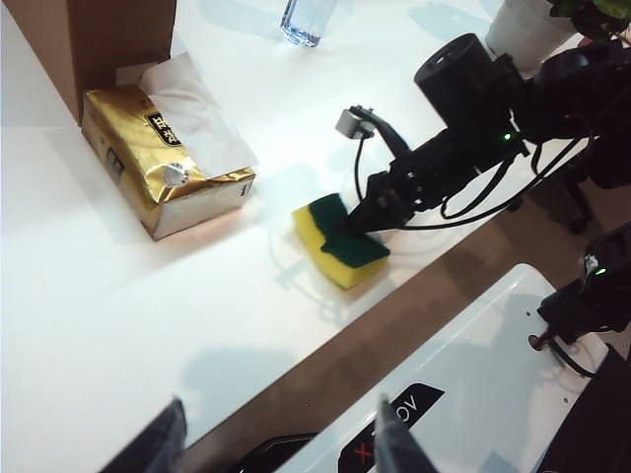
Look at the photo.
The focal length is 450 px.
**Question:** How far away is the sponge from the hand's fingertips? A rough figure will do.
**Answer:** Around 38 centimeters

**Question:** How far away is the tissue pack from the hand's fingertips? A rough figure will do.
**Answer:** Around 32 centimeters

